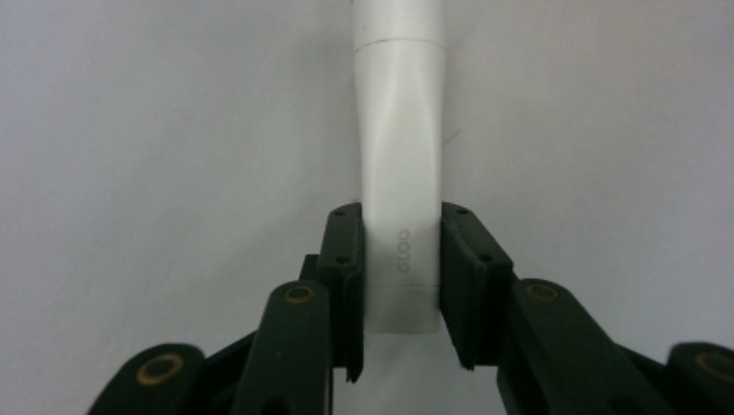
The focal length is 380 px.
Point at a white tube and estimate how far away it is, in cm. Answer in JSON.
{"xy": [399, 173], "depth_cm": 7.5}
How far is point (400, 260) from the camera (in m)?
0.078
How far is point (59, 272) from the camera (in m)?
0.114
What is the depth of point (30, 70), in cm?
11.9
